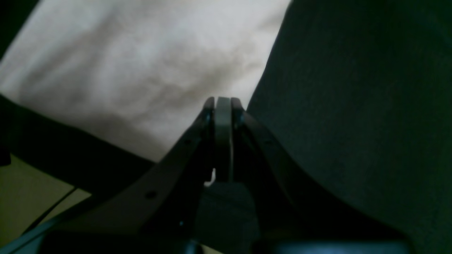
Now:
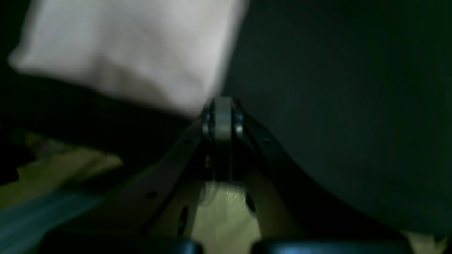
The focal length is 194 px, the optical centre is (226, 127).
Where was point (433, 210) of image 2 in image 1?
out of view
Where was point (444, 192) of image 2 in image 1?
out of view
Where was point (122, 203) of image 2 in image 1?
on the gripper
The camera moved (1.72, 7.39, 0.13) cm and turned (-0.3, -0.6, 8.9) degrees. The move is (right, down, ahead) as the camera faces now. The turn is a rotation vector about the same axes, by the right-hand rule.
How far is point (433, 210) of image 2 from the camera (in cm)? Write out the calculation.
Match in image 1: out of view, so can't triangulate
Depth ≈ 18.5 cm
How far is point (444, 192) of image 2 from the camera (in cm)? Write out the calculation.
Match in image 1: out of view, so can't triangulate
Depth ≈ 18.1 cm
